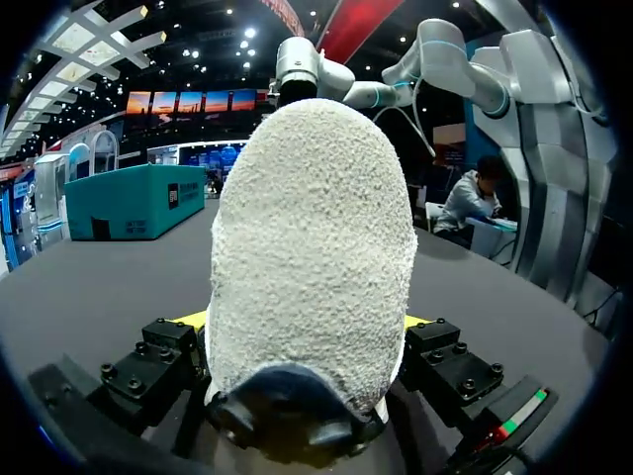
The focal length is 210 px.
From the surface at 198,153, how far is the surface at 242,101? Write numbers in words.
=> one hundred eighty-seven centimetres
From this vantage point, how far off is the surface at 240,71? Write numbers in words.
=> four hundred two centimetres
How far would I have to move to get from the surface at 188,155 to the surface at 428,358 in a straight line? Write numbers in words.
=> six hundred centimetres
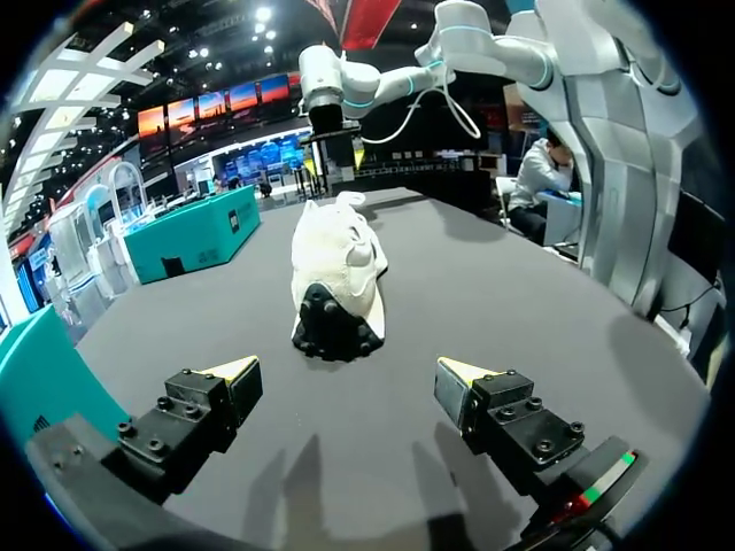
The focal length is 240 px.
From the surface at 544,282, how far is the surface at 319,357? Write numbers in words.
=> thirty centimetres
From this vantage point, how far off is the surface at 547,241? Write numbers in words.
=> one hundred one centimetres
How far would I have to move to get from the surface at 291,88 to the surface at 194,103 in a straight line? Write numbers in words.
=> two hundred forty-two centimetres
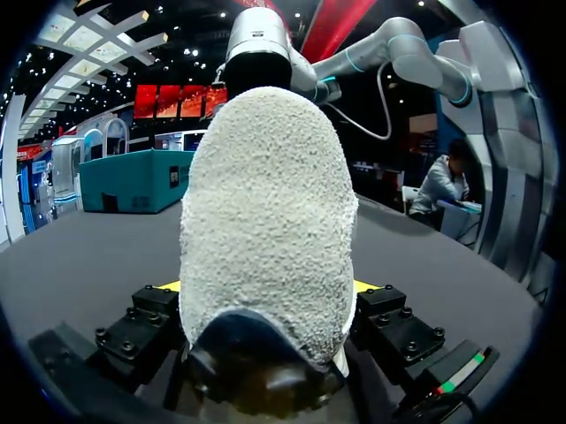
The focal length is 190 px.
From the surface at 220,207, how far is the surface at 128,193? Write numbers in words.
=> forty-two centimetres
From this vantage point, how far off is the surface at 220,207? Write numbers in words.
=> five centimetres
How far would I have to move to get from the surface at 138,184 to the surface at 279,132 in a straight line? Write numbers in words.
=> forty-one centimetres
